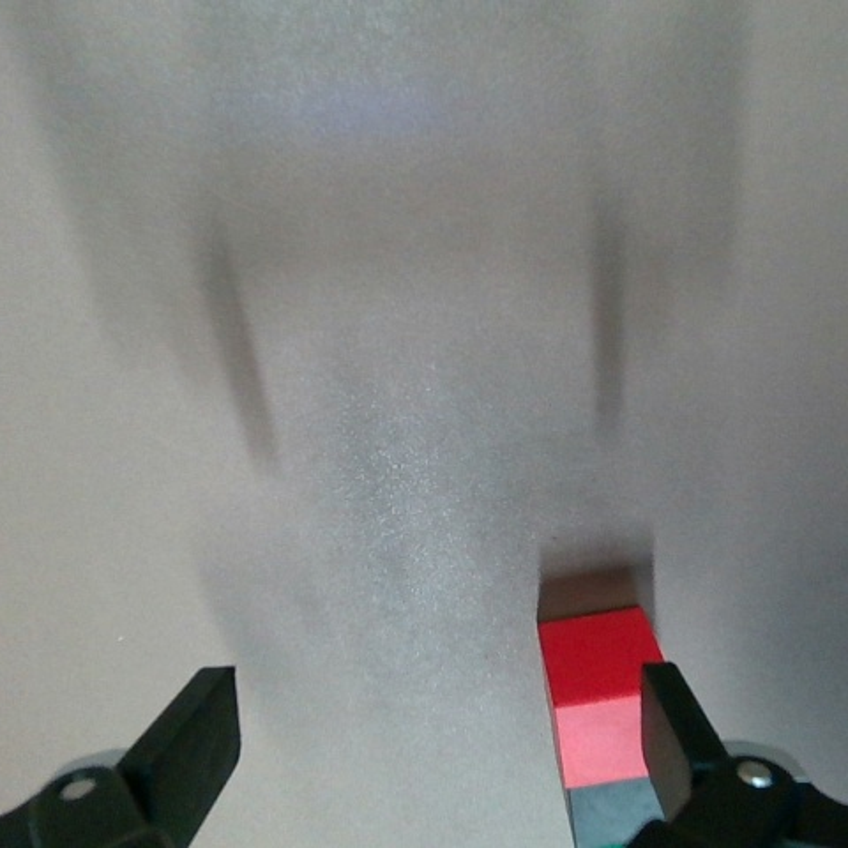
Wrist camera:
Question: How far off is the red cube seen at <596, 681> from the fingertips in each gripper direction (cm)? Return JSON. Positive means right and down and forward.
Answer: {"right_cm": 4.3, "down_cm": 1.7, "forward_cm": 3.1}

Question: How far off is the black cube seen at <615, 813> from the fingertips in each gripper direction (cm)? Return JSON. Positive means right and down and forward.
Answer: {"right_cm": 5.2, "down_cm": 6.6, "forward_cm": 4.0}

